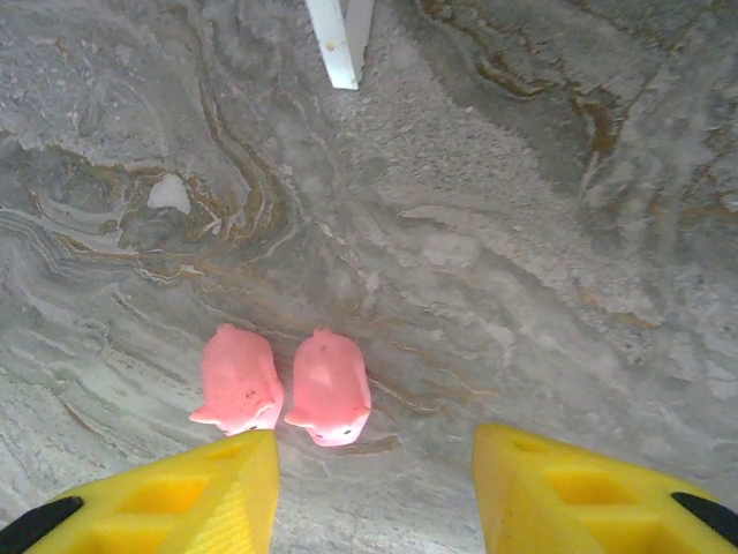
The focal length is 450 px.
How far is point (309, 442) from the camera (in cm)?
19.8
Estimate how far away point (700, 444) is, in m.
0.18
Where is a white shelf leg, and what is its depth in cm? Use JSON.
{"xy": [341, 37], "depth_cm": 16.6}
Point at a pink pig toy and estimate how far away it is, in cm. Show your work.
Pixel: (242, 387)
Edges: (202, 374), (283, 390)
Size in the image = √((283 - 202)² + (390 - 374)²) = 83 px
True size ≈ 3.3 cm
Distance from the camera = focal length · true size / size in the image = 450 · 3.3 / 83 = 17.9 cm
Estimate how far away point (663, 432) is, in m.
0.19
